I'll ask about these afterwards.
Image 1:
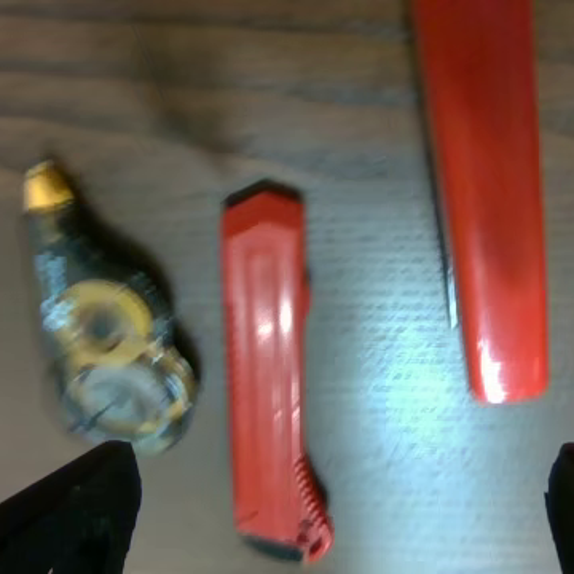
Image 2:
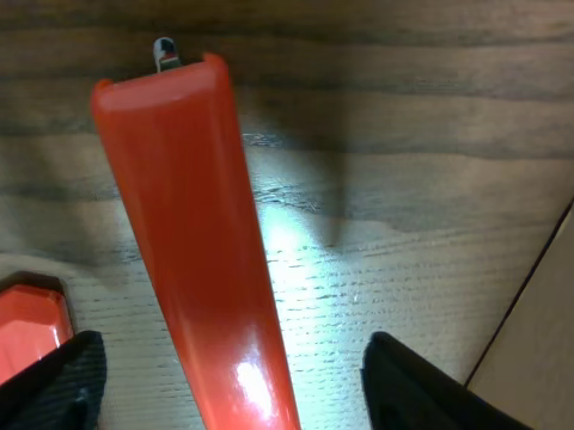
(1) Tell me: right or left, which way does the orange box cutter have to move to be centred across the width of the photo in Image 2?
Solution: right
